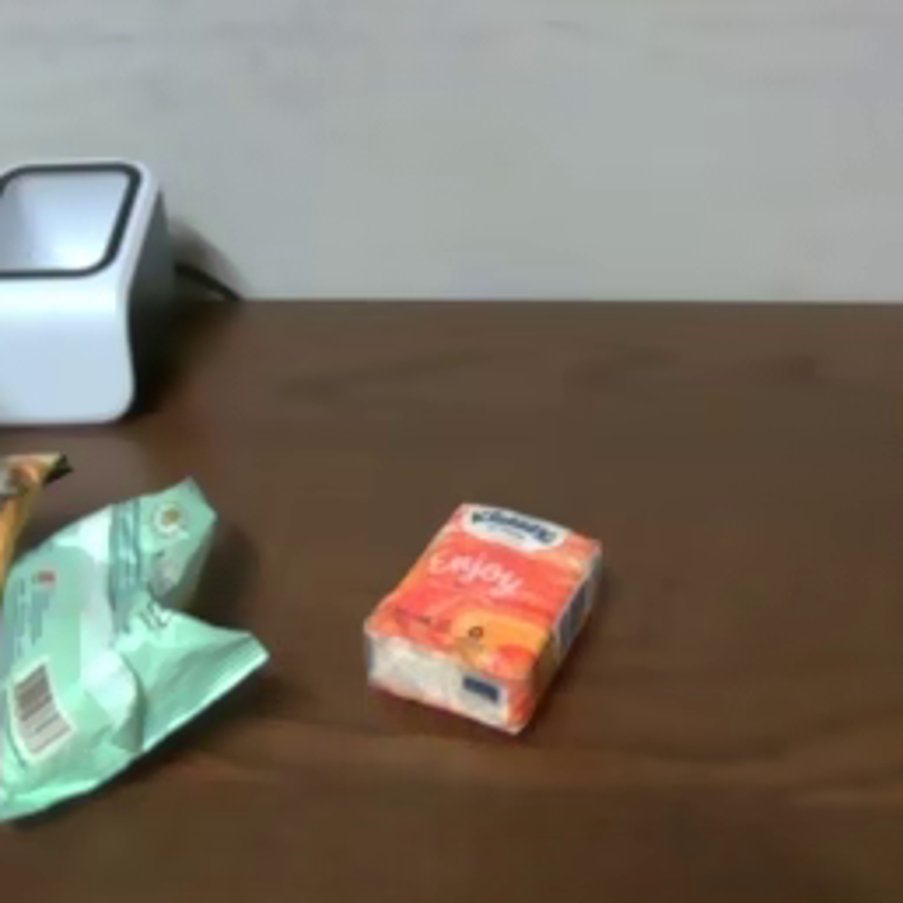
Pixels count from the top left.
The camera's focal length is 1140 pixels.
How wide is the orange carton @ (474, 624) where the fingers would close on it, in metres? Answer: 0.055 metres
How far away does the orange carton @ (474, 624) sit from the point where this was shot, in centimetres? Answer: 33.2 centimetres
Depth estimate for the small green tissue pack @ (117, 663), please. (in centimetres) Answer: 31.0 centimetres
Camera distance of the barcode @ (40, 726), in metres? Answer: 0.310 metres
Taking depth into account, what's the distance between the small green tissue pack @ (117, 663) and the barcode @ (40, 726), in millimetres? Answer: 27 millimetres
